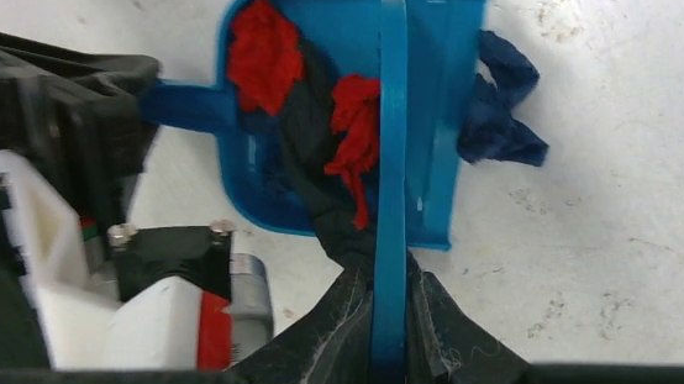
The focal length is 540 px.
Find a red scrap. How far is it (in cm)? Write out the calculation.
Location: (266, 63)
Edge pixels: (229, 56), (301, 56)
Size in the image = 301 − 229 = 72 px
Physical size ≈ 3.3 cm
Distance from the camera = focal length × physical size ÷ size in the image = 540 × 3.3 ÷ 72 = 24.8 cm
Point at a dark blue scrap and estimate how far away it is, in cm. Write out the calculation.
Location: (495, 137)
Edge pixels: (502, 160), (508, 42)
Size in the image = √((508 − 502)² + (160 − 42)²) = 118 px
Physical size ≈ 5.2 cm
Distance from the camera = focal length × physical size ÷ size in the image = 540 × 5.2 ÷ 118 = 23.8 cm
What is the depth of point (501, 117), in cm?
23.9
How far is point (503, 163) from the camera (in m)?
0.264
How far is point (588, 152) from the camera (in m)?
0.254
